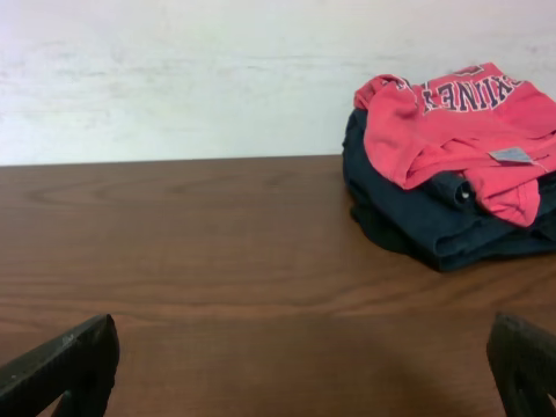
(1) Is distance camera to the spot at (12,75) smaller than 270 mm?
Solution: No.
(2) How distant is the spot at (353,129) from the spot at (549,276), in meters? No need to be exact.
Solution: Approximately 0.26 m.
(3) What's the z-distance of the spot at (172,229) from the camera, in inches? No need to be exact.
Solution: Approximately 18 in.
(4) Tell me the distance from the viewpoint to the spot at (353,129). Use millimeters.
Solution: Approximately 461 mm.
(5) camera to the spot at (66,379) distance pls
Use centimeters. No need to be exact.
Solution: Approximately 8 cm.
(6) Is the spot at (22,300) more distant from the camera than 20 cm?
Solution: Yes.
